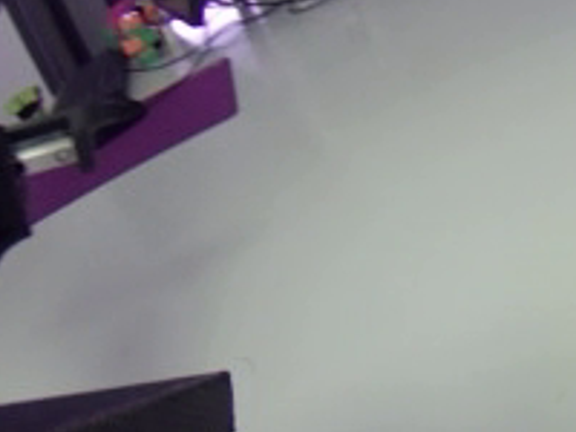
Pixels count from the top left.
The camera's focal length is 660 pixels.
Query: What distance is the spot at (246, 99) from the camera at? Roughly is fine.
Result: approx. 0.74 meters
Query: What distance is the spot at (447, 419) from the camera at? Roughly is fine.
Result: approx. 0.28 meters
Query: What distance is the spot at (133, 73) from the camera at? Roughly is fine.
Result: approx. 1.12 meters
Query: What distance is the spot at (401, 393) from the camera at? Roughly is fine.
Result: approx. 0.30 meters
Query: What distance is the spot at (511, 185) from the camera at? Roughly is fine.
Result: approx. 0.39 meters
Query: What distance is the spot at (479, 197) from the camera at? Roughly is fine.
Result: approx. 0.40 meters
